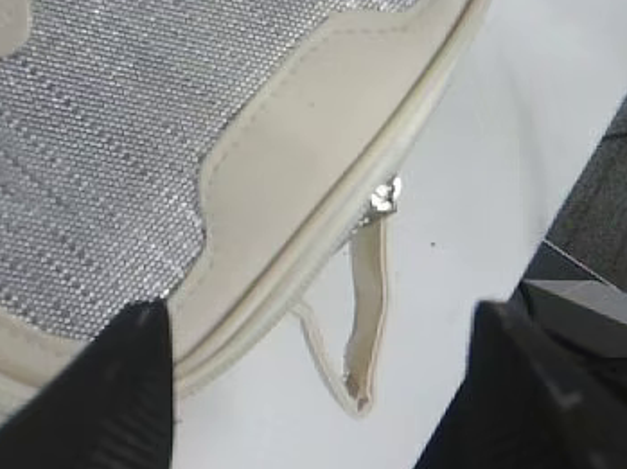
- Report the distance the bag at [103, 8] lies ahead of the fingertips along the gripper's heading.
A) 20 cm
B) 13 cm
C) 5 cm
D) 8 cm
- D)
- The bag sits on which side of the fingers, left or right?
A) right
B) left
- B)
